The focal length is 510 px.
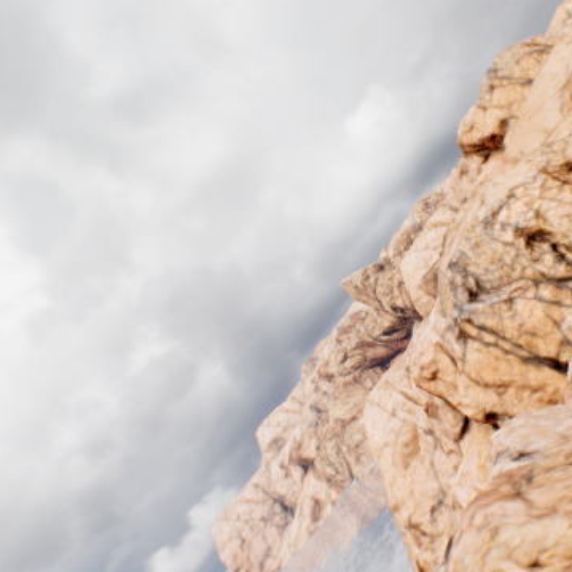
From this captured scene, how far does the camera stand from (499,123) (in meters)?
52.9

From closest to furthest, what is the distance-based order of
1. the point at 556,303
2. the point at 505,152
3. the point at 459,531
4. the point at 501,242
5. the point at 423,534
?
1. the point at 459,531
2. the point at 556,303
3. the point at 501,242
4. the point at 505,152
5. the point at 423,534

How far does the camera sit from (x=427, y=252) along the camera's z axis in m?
66.8

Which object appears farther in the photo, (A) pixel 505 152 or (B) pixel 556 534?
(A) pixel 505 152

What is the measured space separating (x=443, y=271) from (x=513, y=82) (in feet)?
91.9

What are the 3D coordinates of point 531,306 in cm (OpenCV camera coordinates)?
(1765, 143, 3388)

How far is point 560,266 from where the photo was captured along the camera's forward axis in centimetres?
3272

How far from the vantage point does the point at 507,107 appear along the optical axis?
52937 mm

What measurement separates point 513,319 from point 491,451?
13.1m

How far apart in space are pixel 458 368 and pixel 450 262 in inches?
343

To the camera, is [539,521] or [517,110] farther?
[517,110]

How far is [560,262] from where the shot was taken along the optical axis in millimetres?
32911

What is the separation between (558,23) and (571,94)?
30971 mm

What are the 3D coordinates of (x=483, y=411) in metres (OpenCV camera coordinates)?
(16.22, 9.97, 39.30)

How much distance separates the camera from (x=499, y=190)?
122 feet

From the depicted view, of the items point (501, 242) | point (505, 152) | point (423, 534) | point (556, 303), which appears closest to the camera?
point (556, 303)

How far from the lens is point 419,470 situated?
61862mm

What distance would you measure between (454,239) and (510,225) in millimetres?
6407

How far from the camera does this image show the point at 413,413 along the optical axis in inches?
2417

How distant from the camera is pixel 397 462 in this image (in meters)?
63.6

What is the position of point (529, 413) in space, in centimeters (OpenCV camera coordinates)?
(1348, 686, 2630)

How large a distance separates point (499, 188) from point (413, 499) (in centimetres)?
4205

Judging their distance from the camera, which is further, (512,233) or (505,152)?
(505,152)
